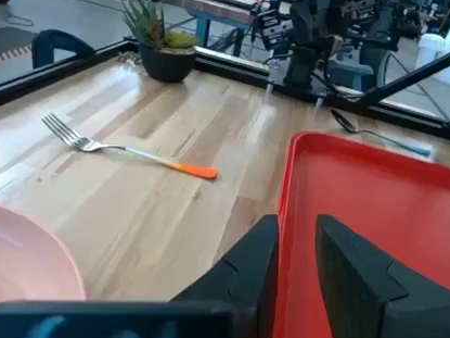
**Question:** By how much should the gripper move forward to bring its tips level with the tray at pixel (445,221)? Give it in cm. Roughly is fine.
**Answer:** approx. 30 centimeters

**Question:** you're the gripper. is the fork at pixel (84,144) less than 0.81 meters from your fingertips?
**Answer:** yes

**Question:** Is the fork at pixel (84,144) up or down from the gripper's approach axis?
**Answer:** down

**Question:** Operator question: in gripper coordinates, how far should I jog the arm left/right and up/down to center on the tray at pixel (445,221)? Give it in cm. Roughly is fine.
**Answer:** right by 21 centimeters; down by 16 centimeters

